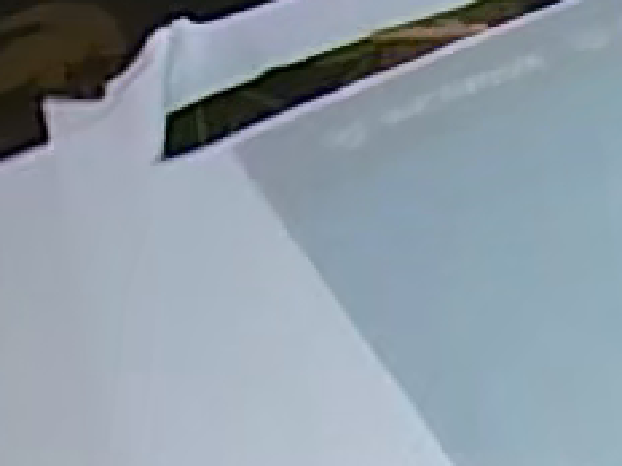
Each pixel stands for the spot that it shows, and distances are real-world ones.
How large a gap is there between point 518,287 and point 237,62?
17.4cm

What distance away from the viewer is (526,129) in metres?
0.666

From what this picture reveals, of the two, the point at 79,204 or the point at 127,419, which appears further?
the point at 79,204

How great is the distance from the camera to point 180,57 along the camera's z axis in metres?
0.694

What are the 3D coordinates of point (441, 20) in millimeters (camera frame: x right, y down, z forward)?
(63, -103, 723)

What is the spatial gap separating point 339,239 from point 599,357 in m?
0.118

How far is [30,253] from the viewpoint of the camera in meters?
0.632

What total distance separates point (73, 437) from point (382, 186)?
172 mm

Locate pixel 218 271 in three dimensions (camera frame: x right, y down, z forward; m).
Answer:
(-0.039, 0.016, 0.629)

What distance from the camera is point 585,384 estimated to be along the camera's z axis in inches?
23.59

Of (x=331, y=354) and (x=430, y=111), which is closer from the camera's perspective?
(x=331, y=354)

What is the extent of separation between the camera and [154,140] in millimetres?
670

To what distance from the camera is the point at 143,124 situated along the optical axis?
67.5 cm

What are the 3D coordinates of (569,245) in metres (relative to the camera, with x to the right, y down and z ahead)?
(0.109, 0.005, 0.633)

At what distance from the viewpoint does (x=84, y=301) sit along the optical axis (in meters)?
0.620

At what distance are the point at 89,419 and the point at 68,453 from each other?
0.017 metres

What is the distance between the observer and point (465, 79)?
0.683 meters

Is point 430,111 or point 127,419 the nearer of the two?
point 127,419

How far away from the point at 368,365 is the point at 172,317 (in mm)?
83

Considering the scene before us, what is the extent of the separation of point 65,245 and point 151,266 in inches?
1.50

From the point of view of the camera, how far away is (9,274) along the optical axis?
0.624m
